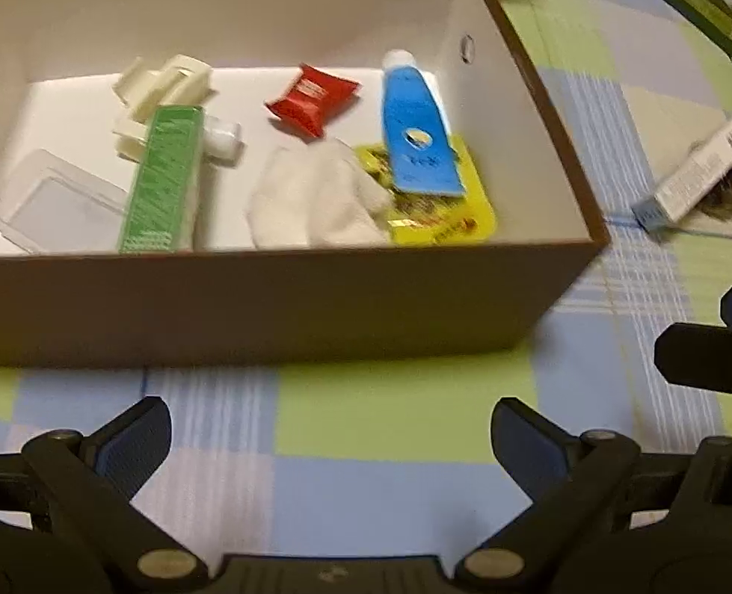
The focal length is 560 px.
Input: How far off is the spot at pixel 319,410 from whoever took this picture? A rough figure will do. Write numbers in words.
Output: eleven inches
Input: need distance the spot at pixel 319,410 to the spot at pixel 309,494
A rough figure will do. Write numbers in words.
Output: two inches
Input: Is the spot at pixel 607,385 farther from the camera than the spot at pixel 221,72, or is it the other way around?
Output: the spot at pixel 221,72
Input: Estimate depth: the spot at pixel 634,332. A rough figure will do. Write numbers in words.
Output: fourteen inches
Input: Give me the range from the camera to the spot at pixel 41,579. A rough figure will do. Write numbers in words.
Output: two inches
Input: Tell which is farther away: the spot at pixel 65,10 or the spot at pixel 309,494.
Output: the spot at pixel 65,10
